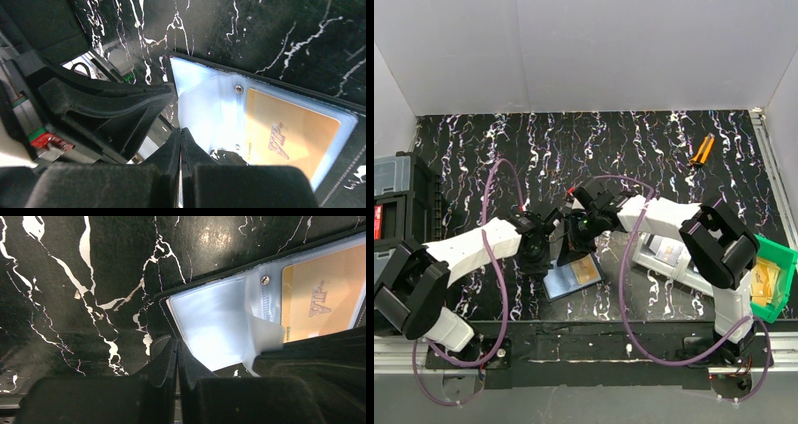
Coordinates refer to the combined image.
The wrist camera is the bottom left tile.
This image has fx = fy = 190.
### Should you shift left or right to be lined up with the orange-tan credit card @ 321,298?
Right.

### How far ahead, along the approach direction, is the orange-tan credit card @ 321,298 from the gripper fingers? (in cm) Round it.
~2 cm.

